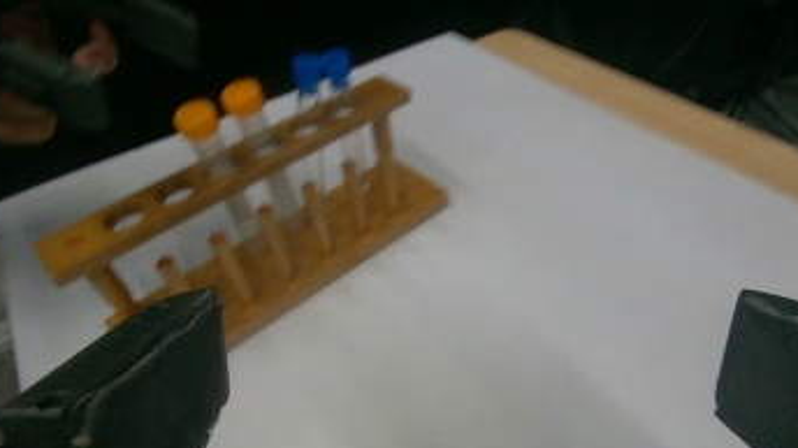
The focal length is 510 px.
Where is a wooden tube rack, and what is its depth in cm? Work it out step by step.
Position in the image: (353, 217)
Opposite edges: (225, 176), (289, 308)
Span in the image = √((289 - 225)² + (308 - 176)²) = 147 px
Real span ≈ 9.0 cm
Distance = focal length · real span / span in the image = 510 · 9.0 / 147 = 31.2 cm
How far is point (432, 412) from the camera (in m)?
0.274
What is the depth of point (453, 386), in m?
0.283
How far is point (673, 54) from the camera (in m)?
1.378
